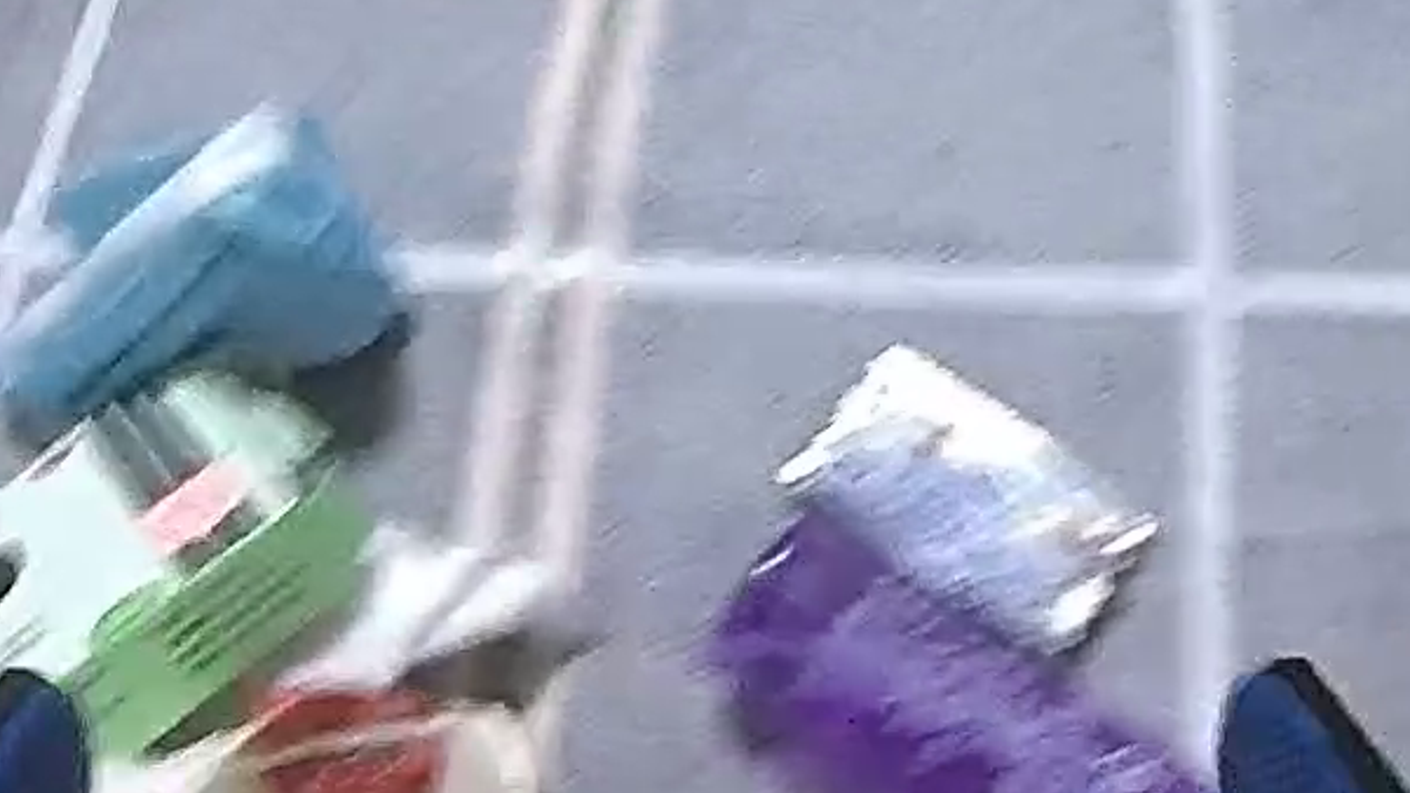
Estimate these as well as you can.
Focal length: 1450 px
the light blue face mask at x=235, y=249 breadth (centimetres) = 4
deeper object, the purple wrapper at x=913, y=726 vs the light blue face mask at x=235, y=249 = light blue face mask
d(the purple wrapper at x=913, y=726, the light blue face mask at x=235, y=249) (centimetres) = 14
